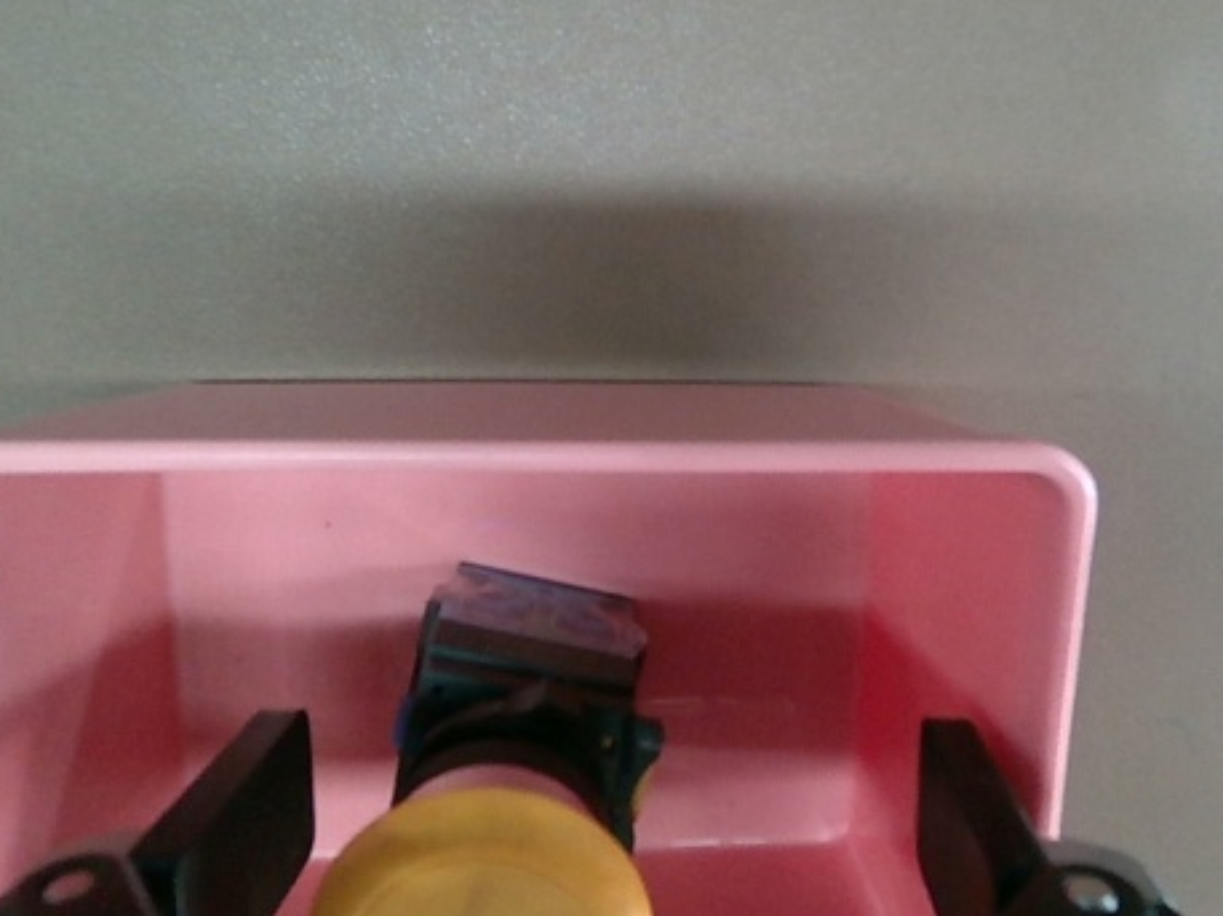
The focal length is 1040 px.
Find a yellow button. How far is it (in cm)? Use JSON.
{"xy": [487, 895], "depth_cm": 11.2}
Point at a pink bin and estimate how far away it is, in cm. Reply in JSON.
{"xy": [73, 596], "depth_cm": 15.4}
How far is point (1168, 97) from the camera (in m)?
0.192
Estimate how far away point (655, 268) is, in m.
0.188
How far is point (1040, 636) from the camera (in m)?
0.138
